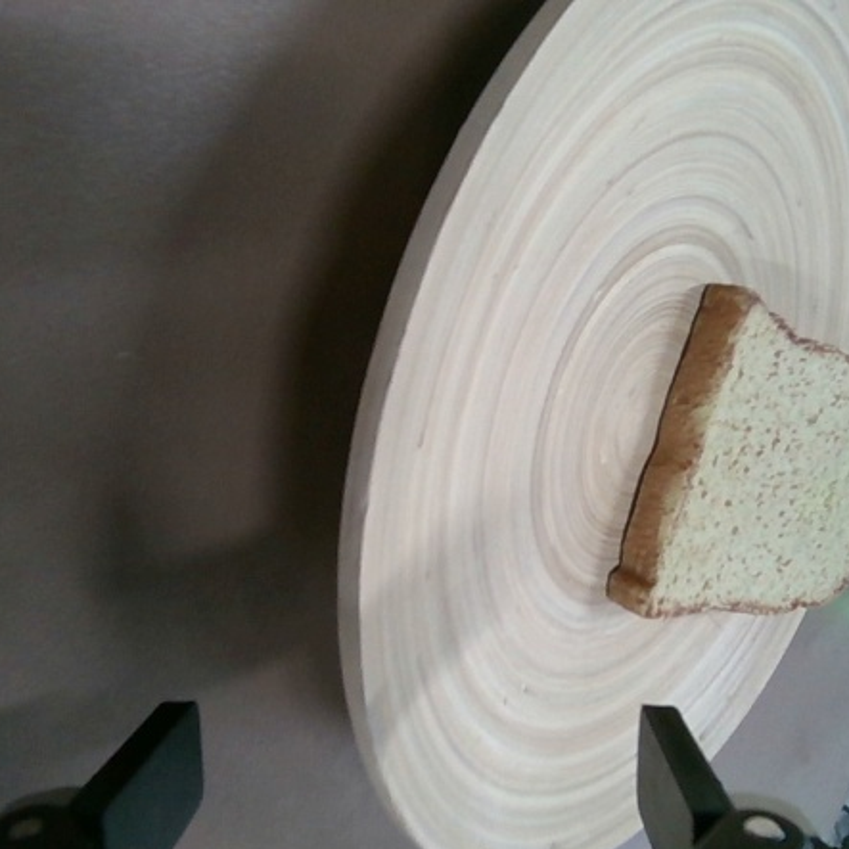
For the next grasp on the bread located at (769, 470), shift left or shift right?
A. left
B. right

B

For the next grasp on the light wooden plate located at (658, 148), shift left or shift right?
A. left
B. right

B

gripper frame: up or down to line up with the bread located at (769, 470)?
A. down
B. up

B

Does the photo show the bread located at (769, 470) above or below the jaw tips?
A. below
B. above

B

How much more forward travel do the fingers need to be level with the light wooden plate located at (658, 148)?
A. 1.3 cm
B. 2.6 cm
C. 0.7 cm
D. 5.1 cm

D

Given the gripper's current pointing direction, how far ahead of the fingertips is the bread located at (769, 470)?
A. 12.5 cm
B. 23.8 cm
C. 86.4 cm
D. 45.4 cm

A

